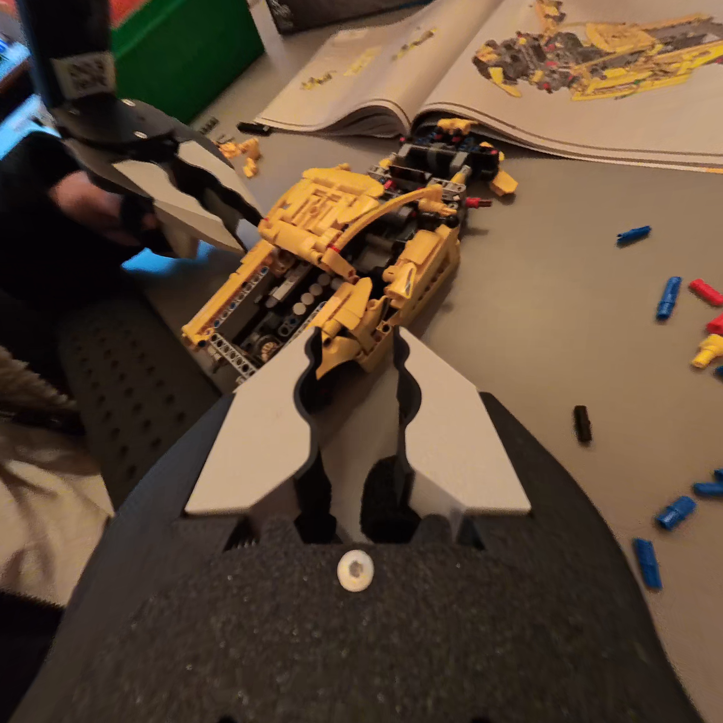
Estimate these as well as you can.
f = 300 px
What's the 3D distance point (640, 268) to point (244, 210)? Tell me briefly. Best guess: 10.5 inches.
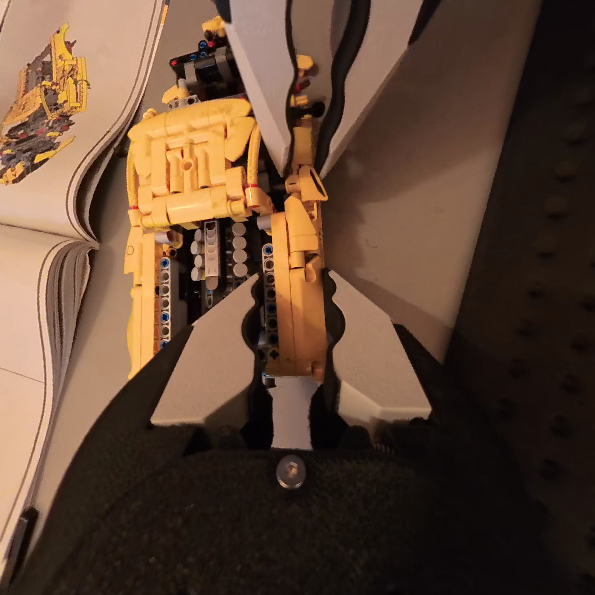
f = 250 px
What's the 3D distance point (548, 431) to point (299, 240)? Tell me briefly. Best guess: 6.1 inches.
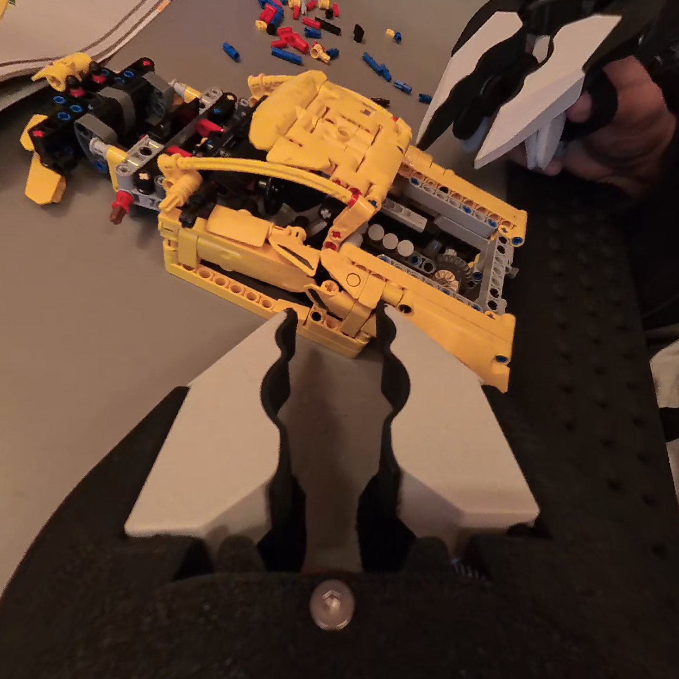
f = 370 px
What's the 3D distance point (356, 624) to point (344, 283)? Tell me briefly. Best guess: 4.8 inches.
